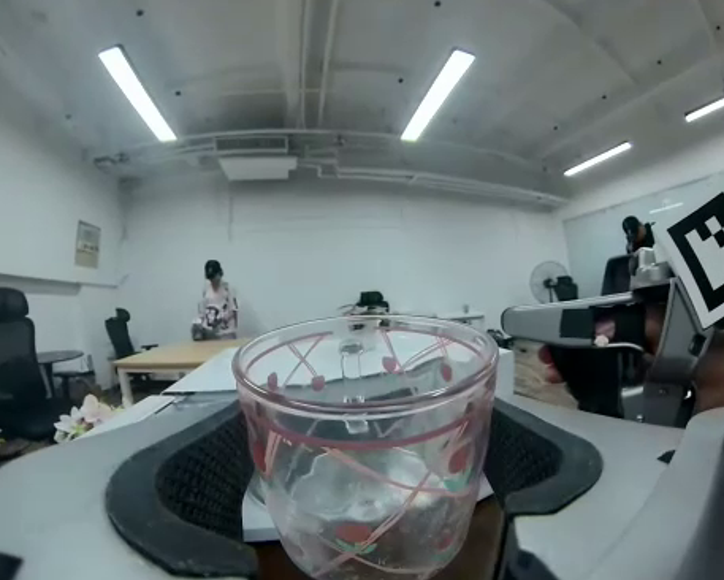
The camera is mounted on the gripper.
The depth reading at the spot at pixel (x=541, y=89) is 2.3 meters.
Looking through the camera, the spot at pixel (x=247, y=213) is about 3.3 meters away.
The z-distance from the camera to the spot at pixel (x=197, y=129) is 2.5 meters.
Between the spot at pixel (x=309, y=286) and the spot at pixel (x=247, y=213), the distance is 1.4 meters.
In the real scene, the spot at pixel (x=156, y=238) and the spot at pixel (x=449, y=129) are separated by 5.0 meters, point to point.
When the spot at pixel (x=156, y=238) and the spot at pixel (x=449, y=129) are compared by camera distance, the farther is the spot at pixel (x=449, y=129).
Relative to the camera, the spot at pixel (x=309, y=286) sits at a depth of 3.4 meters.
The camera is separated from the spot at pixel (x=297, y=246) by 3.4 meters.
